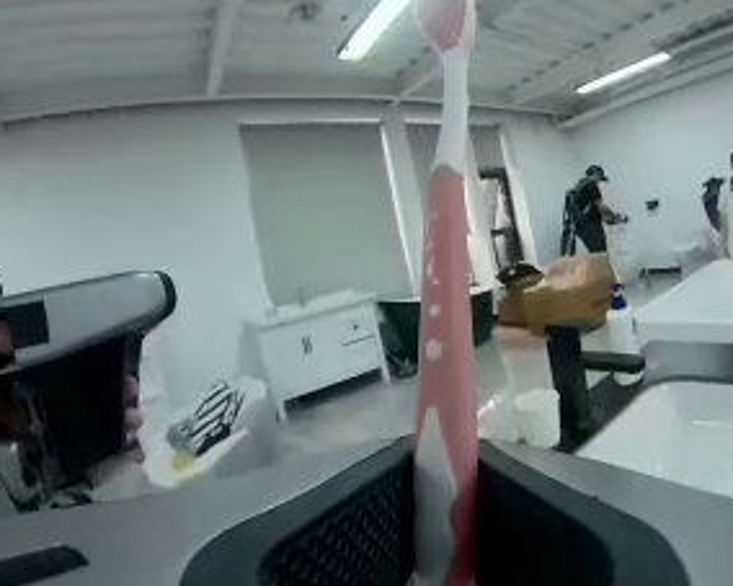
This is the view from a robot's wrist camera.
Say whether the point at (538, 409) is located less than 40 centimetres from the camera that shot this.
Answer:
no
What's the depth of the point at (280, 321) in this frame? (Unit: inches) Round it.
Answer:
121 inches
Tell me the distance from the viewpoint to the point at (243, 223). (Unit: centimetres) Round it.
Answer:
347 centimetres
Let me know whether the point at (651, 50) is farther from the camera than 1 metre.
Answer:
yes
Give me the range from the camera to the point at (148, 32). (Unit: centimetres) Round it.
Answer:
229 centimetres
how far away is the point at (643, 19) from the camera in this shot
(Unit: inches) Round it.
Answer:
104 inches
